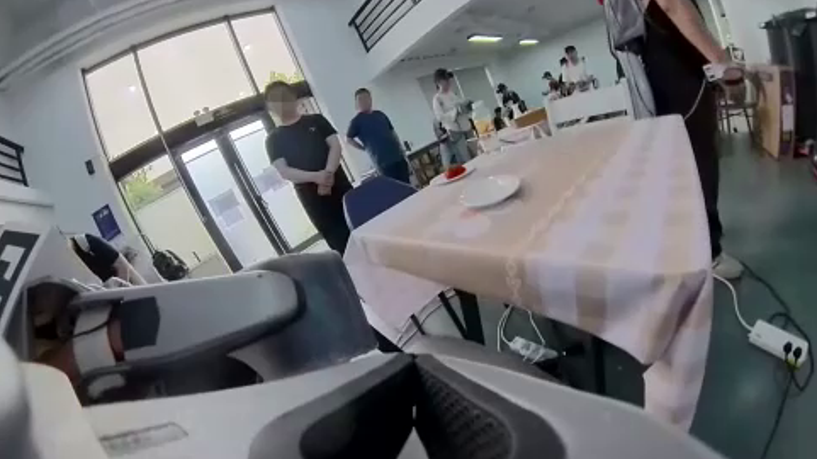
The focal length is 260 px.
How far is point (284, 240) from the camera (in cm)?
403.8
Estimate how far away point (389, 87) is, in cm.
475.6
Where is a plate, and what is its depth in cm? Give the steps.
Pixel: (490, 191)
Edges: (462, 201), (520, 181)
Span in pixels = sqrt((520 - 462)^2 + (201 - 181)^2) = 61 px
True span ≈ 11.9 cm
Depth = focal length * true span / span in pixels = 260 * 11.9 / 61 = 50.7 cm
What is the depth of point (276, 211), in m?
3.984
